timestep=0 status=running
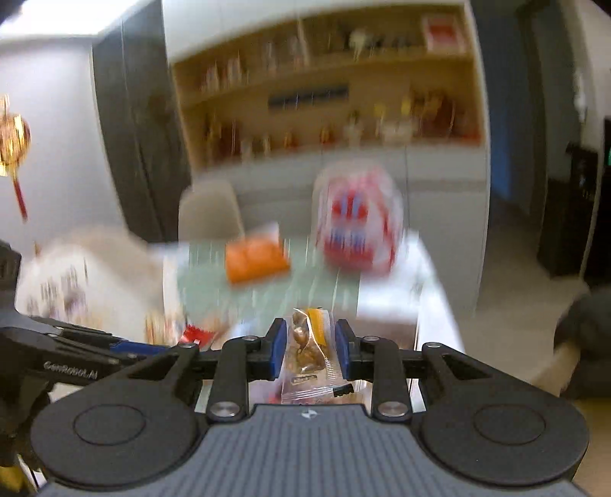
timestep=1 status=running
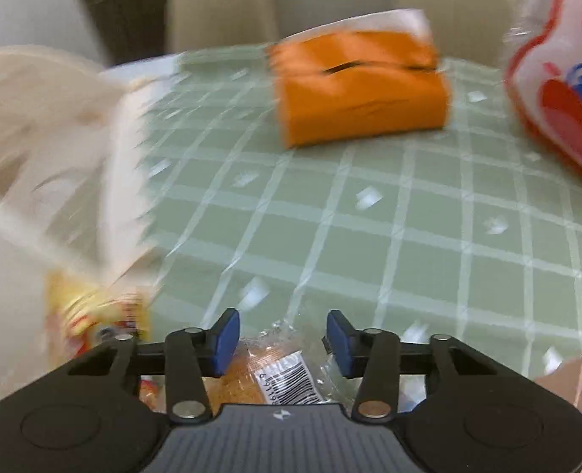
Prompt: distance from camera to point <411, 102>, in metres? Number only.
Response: 0.23

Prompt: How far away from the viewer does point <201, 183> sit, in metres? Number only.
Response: 0.26

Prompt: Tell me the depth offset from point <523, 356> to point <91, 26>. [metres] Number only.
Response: 1.10

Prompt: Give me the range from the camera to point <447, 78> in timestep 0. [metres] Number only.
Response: 1.23

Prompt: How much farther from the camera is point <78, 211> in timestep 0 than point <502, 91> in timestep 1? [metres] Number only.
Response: 1.29

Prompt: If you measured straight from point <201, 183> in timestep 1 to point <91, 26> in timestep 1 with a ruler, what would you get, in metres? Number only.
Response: 1.86

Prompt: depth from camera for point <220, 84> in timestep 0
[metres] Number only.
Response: 1.53

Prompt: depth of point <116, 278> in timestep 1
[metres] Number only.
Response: 0.21

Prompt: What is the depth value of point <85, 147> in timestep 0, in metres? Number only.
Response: 1.53

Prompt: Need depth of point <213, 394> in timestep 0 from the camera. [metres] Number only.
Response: 0.06

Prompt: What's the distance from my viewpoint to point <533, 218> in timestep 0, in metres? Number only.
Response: 2.38

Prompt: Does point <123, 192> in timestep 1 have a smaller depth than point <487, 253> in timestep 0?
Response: Yes

